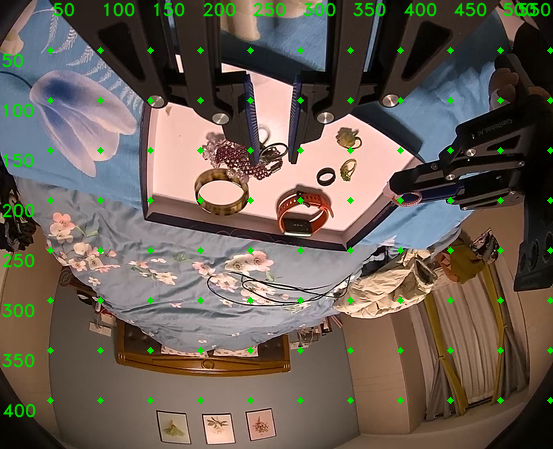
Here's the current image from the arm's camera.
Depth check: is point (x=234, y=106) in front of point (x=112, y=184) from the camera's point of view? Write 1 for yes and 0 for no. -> 1
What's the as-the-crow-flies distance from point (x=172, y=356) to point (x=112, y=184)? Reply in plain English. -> Measured in 3D, the distance from point (x=172, y=356) to point (x=112, y=184) is 202.8 cm.
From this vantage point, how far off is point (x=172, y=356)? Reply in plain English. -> Point (x=172, y=356) has a depth from the camera of 145.8 cm.
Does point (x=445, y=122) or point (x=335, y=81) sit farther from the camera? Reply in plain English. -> Depth comparison of point (x=445, y=122) and point (x=335, y=81): the farther is point (x=445, y=122).
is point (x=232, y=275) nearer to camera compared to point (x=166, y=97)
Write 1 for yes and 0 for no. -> 0
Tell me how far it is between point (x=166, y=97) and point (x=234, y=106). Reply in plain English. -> A straight line from point (x=166, y=97) to point (x=234, y=106) would be 2.8 cm long.
